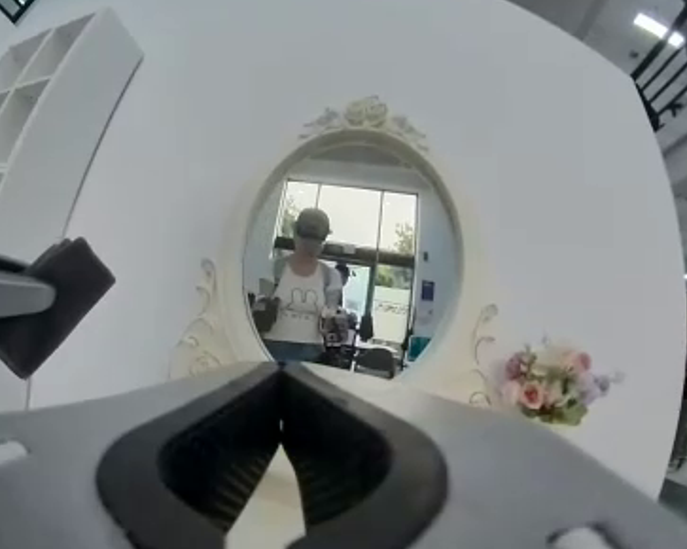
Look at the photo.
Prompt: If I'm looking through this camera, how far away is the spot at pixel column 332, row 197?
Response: Somewhere near 65.6 cm.

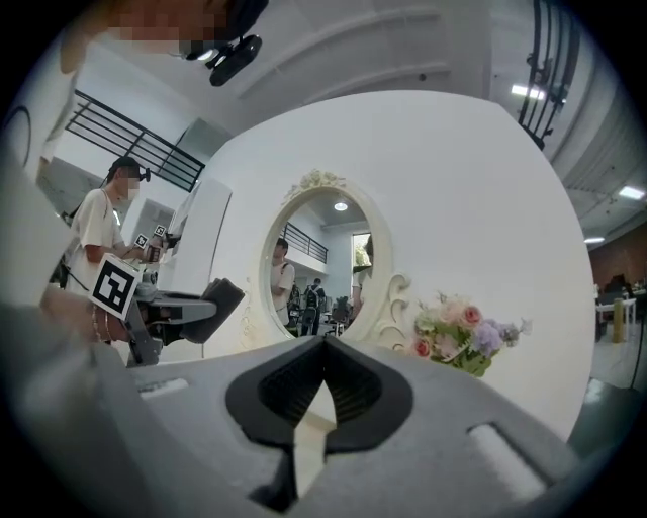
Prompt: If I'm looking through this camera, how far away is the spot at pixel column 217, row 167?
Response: Somewhere near 179.6 cm.

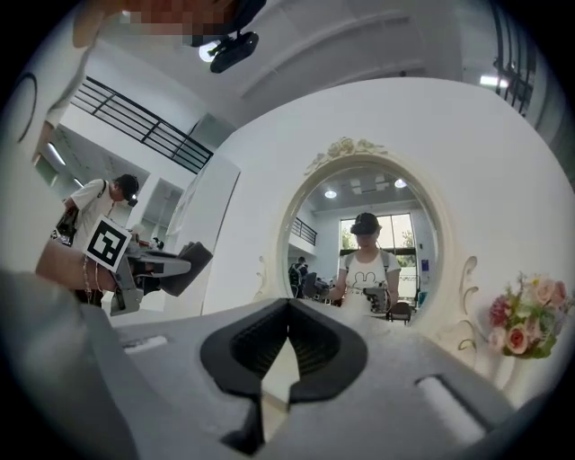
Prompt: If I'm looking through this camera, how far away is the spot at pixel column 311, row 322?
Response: Somewhere near 7.5 cm.

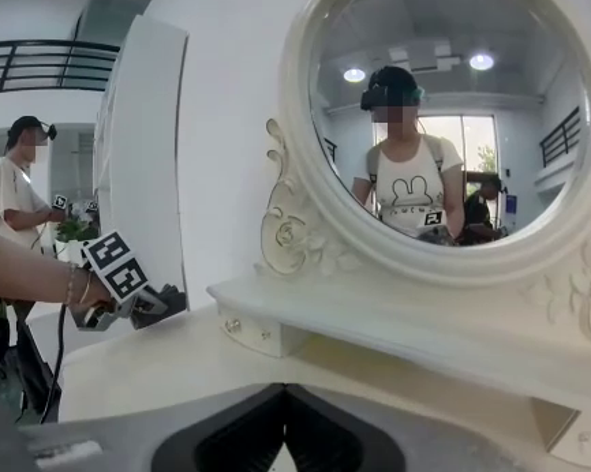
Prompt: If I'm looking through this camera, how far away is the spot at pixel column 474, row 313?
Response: Somewhere near 21.5 cm.

